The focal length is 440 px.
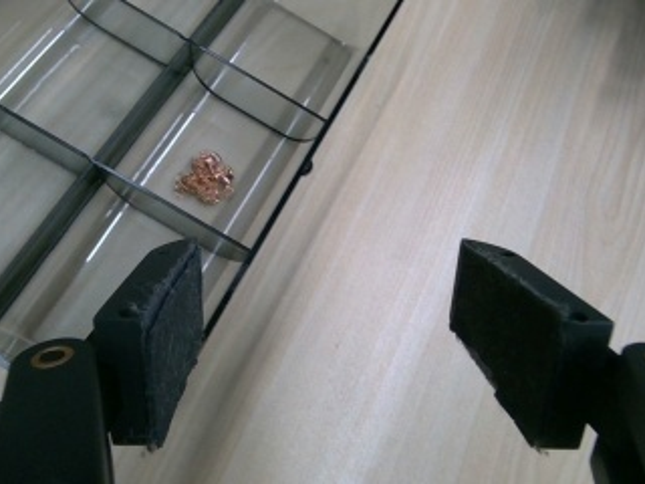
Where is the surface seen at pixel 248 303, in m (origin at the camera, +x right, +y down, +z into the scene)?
(-0.029, 0.024, 0.167)

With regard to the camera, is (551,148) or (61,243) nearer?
(61,243)

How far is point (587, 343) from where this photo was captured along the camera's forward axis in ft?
0.23

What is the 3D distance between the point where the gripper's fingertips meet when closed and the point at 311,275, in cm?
6.5

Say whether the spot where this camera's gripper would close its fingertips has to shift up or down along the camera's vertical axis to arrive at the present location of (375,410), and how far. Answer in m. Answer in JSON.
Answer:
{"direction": "down", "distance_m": 0.058}

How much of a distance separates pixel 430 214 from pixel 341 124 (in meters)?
0.06

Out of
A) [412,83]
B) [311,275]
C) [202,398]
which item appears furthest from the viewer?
[412,83]

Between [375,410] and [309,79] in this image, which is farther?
[309,79]

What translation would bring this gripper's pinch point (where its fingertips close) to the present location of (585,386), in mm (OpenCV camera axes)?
(40, 16, -41)

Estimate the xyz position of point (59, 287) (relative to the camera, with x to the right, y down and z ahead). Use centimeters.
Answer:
(-9.4, 1.6, 14.8)

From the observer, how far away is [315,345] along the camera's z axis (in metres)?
0.17

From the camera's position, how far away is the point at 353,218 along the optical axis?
19.0cm

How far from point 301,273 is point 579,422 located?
0.12m

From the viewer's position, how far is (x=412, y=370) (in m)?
0.18

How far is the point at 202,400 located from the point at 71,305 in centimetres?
5.8

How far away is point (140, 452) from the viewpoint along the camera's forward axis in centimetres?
14.2

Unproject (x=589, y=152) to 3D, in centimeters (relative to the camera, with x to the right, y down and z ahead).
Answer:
(14.0, -4.7, 24.1)

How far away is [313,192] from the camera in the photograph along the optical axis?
18.8 cm

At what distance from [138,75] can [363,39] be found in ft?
0.36

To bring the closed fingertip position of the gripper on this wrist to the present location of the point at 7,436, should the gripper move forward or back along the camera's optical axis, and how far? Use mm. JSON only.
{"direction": "back", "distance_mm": 66}

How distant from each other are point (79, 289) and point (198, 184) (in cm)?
5.9

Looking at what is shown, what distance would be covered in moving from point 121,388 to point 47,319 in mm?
101

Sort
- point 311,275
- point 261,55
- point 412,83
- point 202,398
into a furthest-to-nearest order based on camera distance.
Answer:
point 412,83 → point 261,55 → point 311,275 → point 202,398

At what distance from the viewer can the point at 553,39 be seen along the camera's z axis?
0.26m

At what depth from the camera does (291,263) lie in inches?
6.93

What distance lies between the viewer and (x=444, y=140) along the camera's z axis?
216mm
